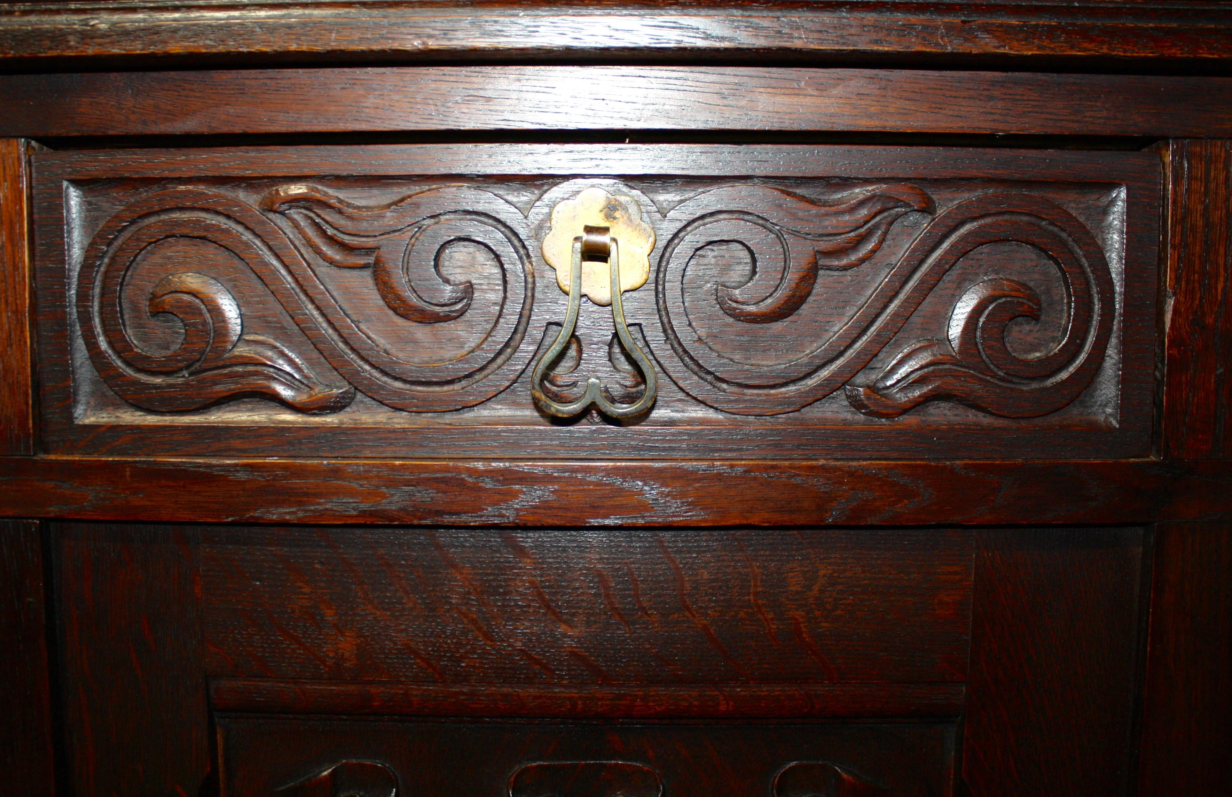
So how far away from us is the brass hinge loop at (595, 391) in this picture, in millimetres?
273

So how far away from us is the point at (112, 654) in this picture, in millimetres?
295

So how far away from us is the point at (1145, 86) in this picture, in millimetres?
275

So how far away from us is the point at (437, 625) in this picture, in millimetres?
295

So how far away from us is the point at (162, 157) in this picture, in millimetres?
283

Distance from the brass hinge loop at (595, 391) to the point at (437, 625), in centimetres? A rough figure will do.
11

